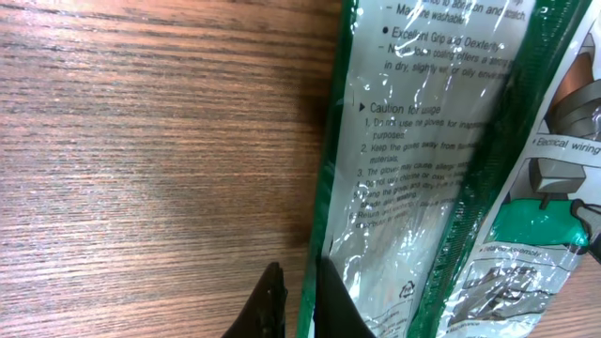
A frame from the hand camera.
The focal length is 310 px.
**Question:** The spot at x=239, y=91 is how far from the camera?
**Answer:** Approx. 8.2 cm.

**Question:** What is the distance between the camera and the spot at x=243, y=40?
**Answer:** Approx. 7.7 cm.

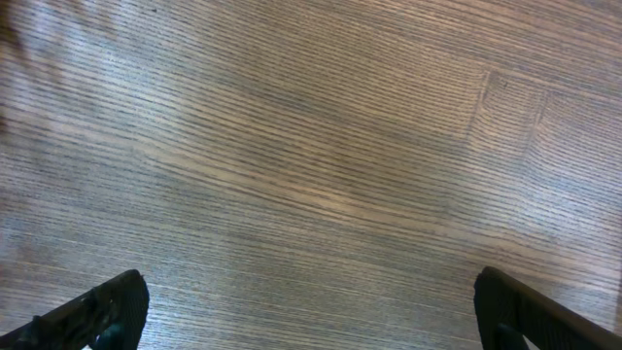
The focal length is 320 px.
**Question:** The spot at x=417, y=265 is how far from the camera?
**Answer:** Approx. 17.3 cm.

**Question:** What is the distance between the camera and the spot at x=528, y=256?
**Answer:** Approx. 18.0 cm.

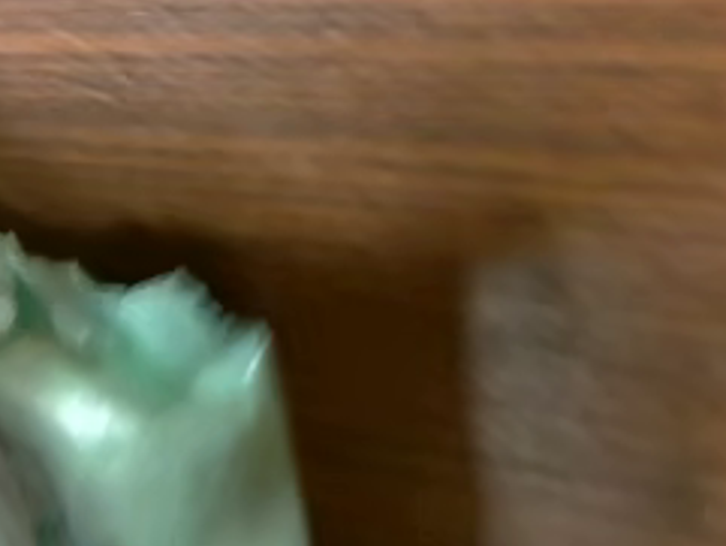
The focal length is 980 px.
**Question:** The spot at x=474, y=212 is how far from the camera?
**Answer:** Approx. 9.9 cm.

**Question:** What is the distance between the camera and the spot at x=613, y=55?
**Answer:** Approx. 8.5 cm.

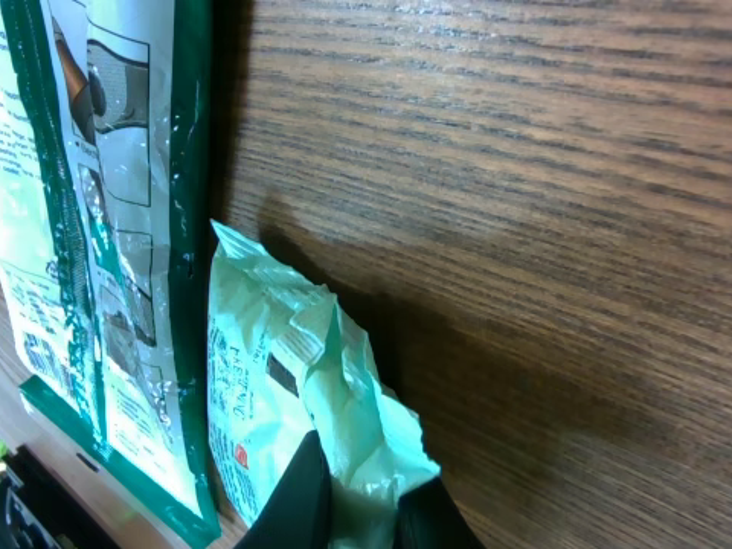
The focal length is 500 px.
**Question:** The spot at x=272, y=278 is how far from the camera?
**Answer:** Approx. 10.9 cm.

**Question:** What is the distance between the camera and the spot at x=388, y=444?
**Answer:** Approx. 7.9 cm.

